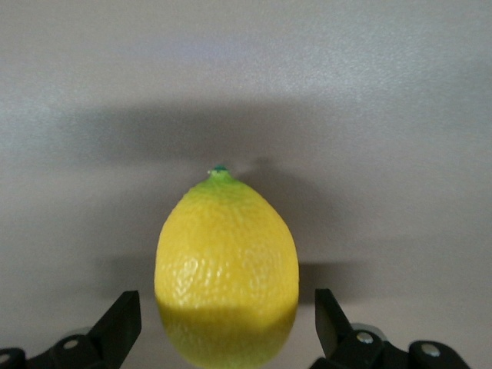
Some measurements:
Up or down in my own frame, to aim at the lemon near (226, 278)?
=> Up
